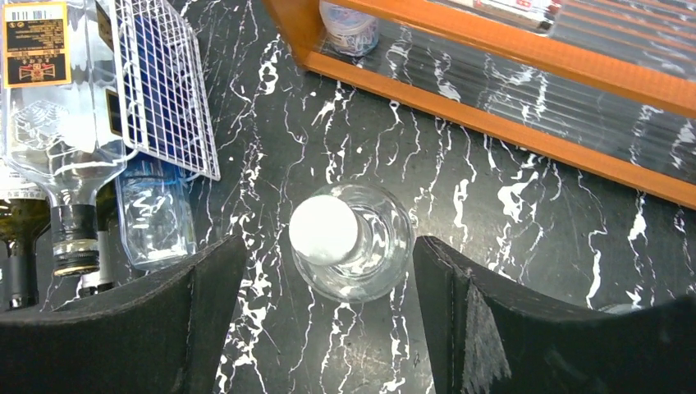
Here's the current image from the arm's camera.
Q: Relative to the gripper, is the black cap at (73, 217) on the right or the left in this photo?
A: left
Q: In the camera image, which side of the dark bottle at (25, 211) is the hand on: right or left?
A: right
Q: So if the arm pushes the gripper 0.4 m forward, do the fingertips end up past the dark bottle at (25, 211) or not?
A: yes
